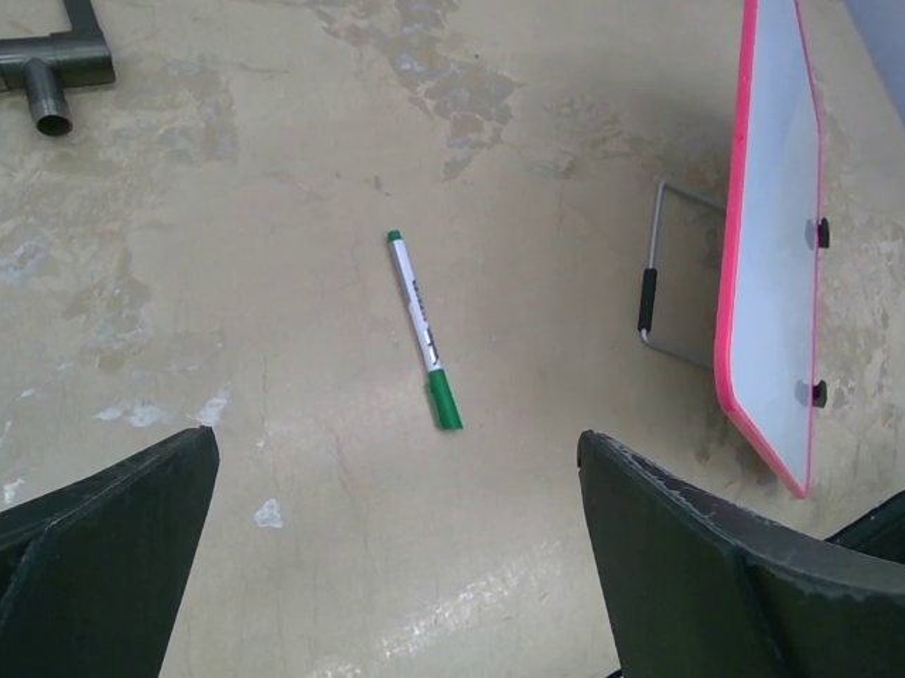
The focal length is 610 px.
> Is a left pan the correct fix for the whiteboard at (764, 346) being off-centre?
(A) yes (B) no
(B) no
> If the robot kept only the left half of the image, would the part of the whiteboard at (764, 346) still be visible?
(A) yes (B) no
(B) no
